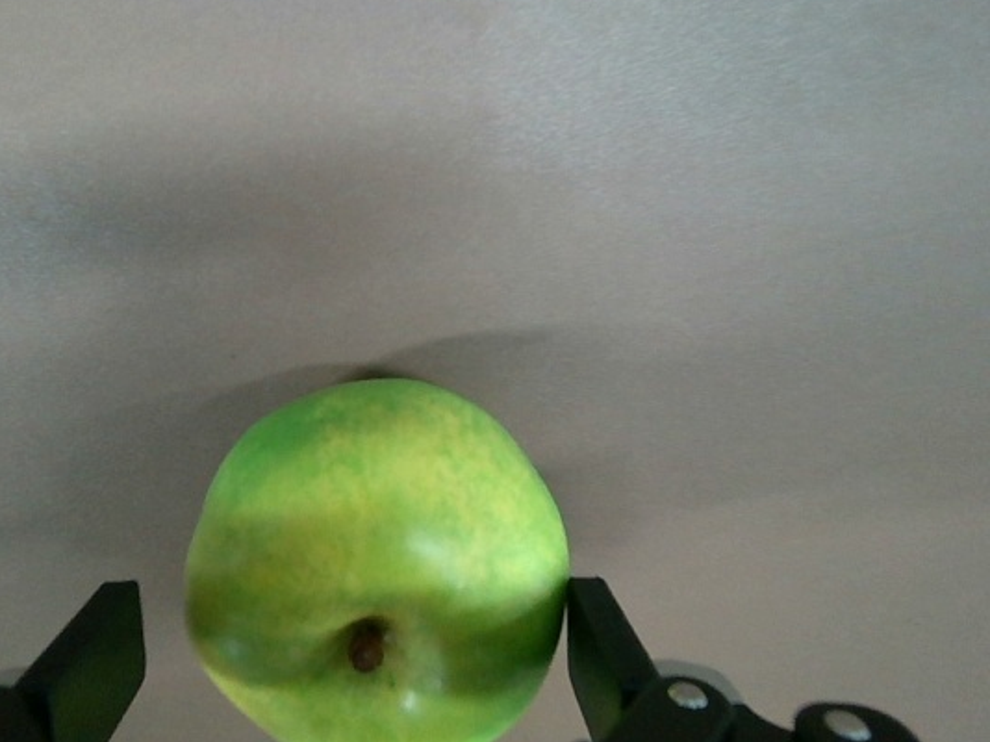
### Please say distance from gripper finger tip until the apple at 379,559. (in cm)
3.9

